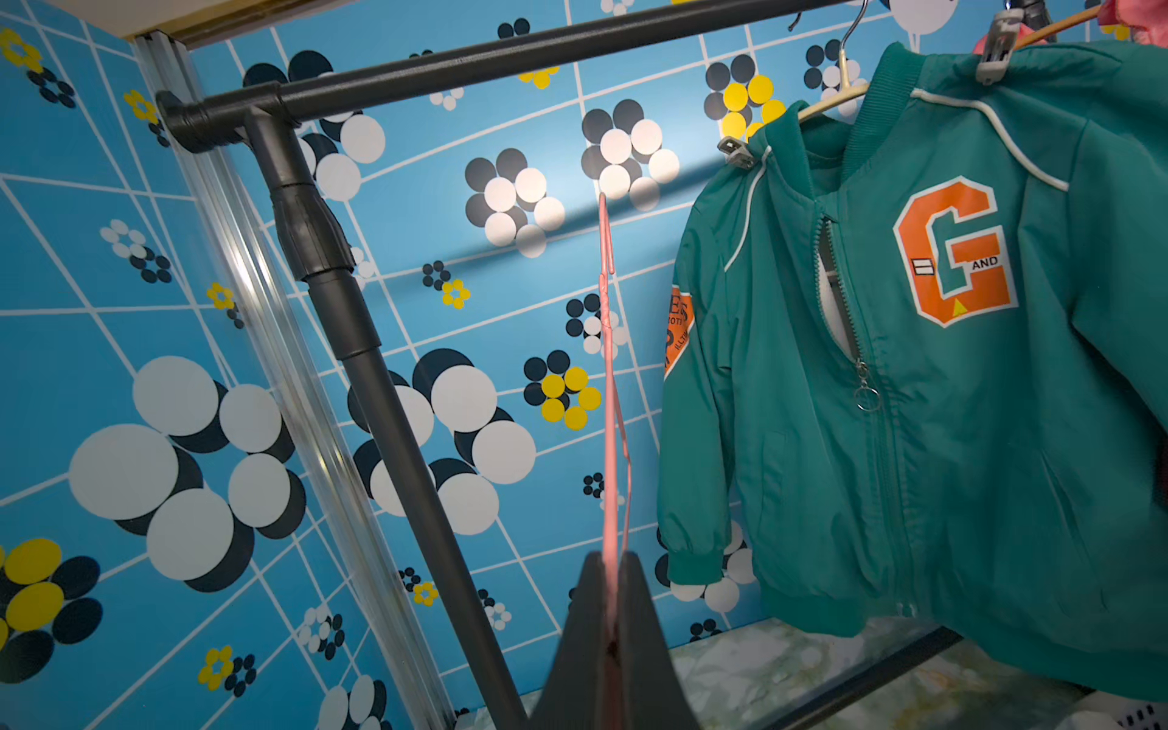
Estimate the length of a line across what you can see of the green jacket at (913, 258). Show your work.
Real size ~ 46.1 cm
Edge pixels: (913, 54), (913, 615)
Apparent size = 615 - 54 = 561 px
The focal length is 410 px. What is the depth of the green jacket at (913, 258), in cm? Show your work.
Depth = focal length * real size / apparent size = 410 * 46.1 / 561 = 33.7 cm
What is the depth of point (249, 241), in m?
0.53
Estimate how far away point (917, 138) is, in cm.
30.1
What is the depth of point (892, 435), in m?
0.35
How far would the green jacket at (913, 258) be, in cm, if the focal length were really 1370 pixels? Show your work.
Depth = focal length * real size / apparent size = 1370 * 46.1 / 561 = 112.6 cm
